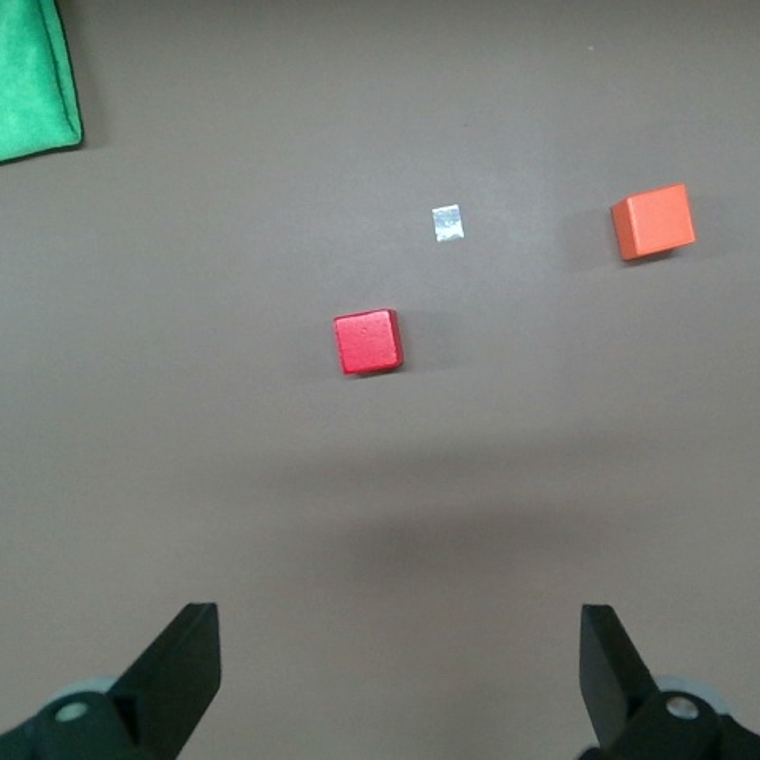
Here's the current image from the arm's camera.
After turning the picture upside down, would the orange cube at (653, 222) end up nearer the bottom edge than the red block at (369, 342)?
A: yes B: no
A: yes
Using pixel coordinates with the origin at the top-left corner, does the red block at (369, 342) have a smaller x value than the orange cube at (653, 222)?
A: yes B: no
A: yes
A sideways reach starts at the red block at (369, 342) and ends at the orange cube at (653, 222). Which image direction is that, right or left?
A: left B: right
B: right
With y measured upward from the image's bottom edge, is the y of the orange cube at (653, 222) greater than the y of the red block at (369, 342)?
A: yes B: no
A: yes
